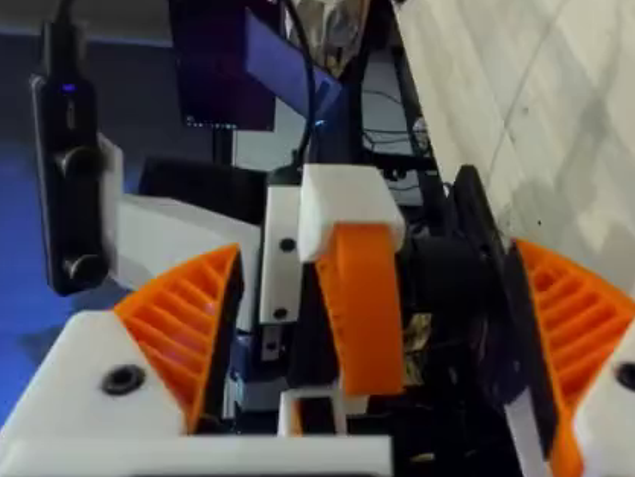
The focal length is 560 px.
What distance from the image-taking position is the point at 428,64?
61.3 centimetres

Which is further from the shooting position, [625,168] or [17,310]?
[17,310]

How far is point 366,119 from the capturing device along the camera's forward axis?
8.486ft

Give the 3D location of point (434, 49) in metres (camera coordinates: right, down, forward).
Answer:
(0.128, -0.207, 0.596)

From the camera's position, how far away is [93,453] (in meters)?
0.121

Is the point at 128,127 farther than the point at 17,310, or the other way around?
the point at 128,127

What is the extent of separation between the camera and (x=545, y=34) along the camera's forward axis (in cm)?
37.6

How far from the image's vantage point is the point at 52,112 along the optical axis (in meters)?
0.287

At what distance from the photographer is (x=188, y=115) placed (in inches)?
81.28

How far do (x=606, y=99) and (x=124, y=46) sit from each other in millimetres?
2984

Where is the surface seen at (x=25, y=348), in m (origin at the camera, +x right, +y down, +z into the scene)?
(-0.985, 0.371, 1.988)

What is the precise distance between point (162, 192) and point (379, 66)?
2.583 m

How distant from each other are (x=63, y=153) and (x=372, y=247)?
186 mm

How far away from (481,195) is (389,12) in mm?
972

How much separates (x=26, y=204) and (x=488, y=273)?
2257mm

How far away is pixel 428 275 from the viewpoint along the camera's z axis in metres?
0.416

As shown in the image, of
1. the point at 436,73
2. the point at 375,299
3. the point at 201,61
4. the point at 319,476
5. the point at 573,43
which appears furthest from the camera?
the point at 201,61

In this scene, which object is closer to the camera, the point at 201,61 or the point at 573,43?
the point at 573,43

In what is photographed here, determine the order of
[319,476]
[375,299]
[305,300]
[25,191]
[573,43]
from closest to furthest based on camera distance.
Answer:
[319,476]
[375,299]
[305,300]
[573,43]
[25,191]

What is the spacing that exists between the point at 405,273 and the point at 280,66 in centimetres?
67.3

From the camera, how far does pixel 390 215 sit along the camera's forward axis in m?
0.204

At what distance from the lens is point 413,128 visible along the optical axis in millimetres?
2542

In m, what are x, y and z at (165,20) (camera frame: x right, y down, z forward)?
(-0.756, -1.092, 2.840)
